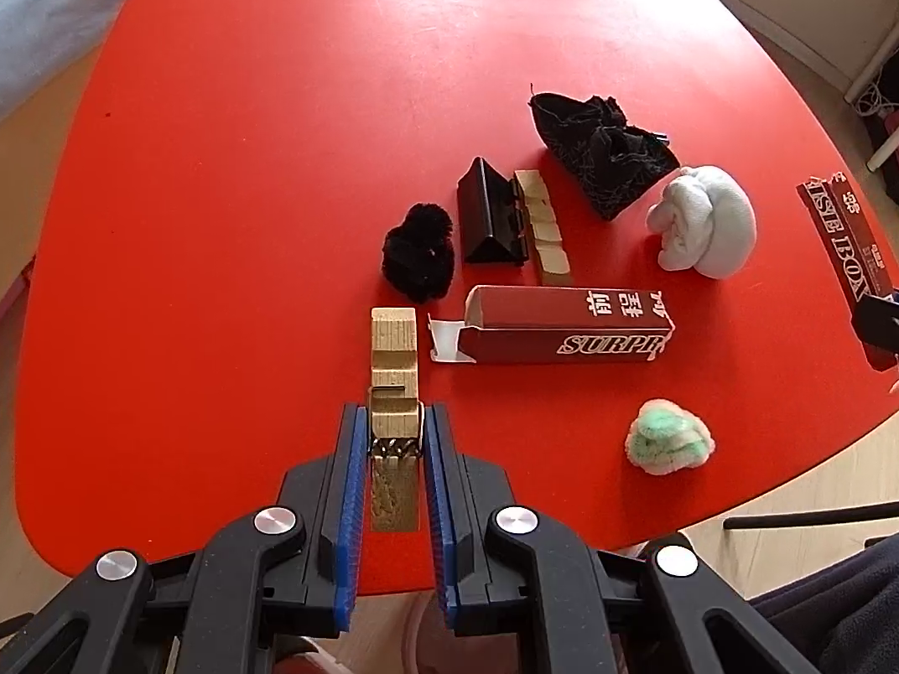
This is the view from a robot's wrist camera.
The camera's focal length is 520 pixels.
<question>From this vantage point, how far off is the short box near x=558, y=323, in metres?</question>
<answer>Around 0.172 metres</answer>
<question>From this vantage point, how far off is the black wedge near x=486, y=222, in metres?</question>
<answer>Around 0.186 metres</answer>
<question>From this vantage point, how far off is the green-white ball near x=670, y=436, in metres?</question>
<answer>Around 0.150 metres</answer>
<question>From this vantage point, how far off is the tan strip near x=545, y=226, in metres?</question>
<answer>Around 0.204 metres</answer>
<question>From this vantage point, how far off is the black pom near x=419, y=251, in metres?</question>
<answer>Around 0.173 metres</answer>
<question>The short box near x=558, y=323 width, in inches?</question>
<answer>Around 1.1 inches</answer>
